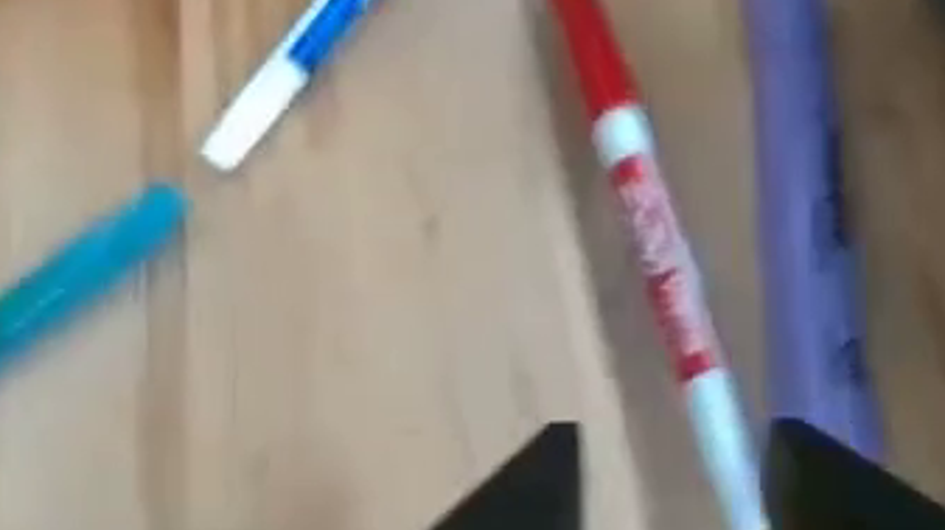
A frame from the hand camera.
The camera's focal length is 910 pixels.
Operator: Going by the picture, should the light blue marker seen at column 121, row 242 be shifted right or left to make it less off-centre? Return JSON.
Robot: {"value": "right"}
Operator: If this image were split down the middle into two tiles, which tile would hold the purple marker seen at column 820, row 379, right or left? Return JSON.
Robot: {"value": "right"}
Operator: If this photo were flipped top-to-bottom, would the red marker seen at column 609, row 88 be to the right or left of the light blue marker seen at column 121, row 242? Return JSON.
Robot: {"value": "right"}
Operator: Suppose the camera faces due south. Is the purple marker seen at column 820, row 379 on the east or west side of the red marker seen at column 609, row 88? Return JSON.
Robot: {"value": "west"}
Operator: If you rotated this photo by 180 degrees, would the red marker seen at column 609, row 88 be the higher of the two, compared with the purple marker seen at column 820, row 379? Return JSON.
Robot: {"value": "no"}
